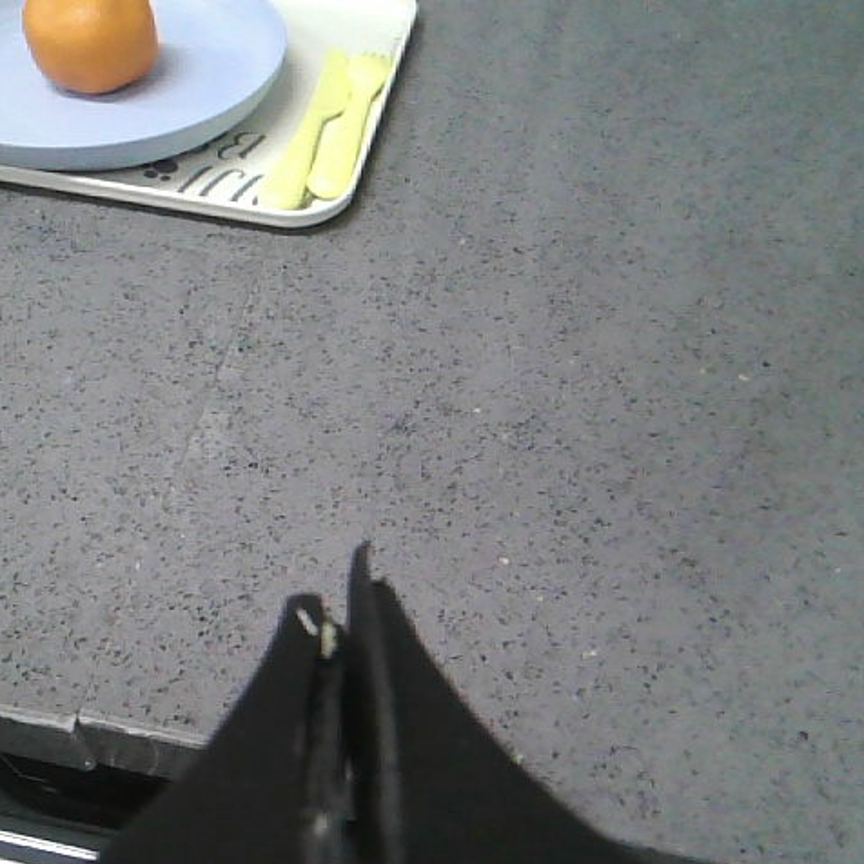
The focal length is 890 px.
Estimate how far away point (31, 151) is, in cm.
45.2
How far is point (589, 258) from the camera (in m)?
0.446
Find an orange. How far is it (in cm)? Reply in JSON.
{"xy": [91, 46], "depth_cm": 48.5}
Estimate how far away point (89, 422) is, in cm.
37.2
